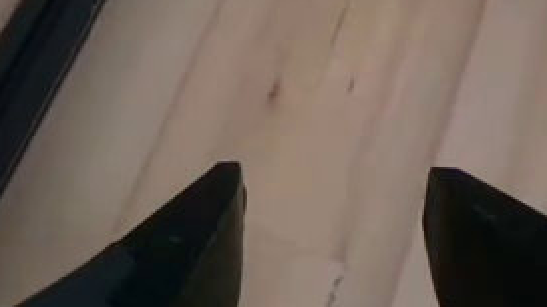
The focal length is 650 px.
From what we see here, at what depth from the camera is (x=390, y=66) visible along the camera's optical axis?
239 mm

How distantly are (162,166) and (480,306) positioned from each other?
139mm

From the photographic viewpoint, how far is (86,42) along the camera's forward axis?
0.21 m

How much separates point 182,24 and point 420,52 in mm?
92

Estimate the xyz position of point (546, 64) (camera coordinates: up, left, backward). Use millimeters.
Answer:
(37, -112, -261)

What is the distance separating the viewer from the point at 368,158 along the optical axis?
231mm

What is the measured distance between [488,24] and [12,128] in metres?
0.18

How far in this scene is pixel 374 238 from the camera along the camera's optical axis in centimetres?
22.7

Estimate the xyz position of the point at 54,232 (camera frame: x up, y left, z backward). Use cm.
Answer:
(-2.3, 6.5, -19.6)

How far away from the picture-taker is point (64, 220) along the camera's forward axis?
0.648 ft

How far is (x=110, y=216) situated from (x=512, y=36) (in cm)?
17.1

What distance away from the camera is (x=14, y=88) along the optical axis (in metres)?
0.19

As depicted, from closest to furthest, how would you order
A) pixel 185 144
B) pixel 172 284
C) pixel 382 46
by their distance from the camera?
pixel 172 284 < pixel 185 144 < pixel 382 46

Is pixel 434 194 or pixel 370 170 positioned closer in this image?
pixel 434 194

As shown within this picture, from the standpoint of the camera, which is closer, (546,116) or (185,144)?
(185,144)

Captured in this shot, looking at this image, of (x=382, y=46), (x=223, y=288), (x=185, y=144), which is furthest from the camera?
(x=382, y=46)

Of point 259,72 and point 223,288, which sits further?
point 259,72

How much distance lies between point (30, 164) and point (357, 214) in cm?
10.8

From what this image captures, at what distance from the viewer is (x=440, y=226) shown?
9.7 centimetres

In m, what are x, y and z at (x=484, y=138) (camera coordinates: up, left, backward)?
(0.006, -0.081, -0.246)

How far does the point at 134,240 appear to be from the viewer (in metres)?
0.08

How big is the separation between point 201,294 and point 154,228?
1.1 centimetres

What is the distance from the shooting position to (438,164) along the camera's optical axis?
23.9cm
